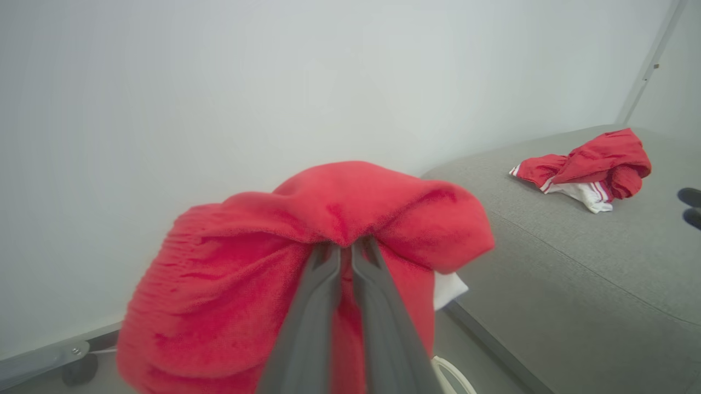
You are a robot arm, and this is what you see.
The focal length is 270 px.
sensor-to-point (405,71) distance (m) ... 0.600
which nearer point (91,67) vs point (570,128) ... point (91,67)
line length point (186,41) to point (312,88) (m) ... 0.215
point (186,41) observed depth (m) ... 0.385
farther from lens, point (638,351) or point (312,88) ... point (312,88)
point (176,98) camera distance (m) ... 0.415
